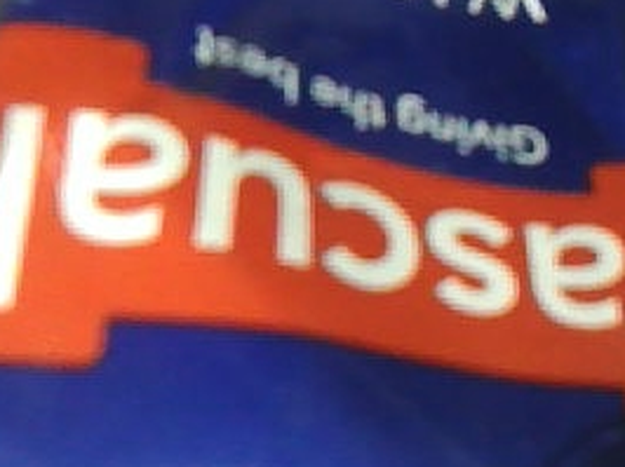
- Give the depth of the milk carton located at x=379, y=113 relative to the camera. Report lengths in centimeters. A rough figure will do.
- 7 centimeters
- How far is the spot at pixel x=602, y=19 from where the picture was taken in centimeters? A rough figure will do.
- 8 centimeters
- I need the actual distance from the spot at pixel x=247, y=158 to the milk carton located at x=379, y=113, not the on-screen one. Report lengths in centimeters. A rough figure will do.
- 1 centimeter
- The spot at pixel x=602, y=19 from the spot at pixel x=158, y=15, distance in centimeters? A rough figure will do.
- 3 centimeters
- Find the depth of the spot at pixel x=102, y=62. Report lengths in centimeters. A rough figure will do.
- 7 centimeters
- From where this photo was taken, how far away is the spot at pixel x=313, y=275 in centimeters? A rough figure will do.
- 6 centimeters
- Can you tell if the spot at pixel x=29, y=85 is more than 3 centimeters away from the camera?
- yes
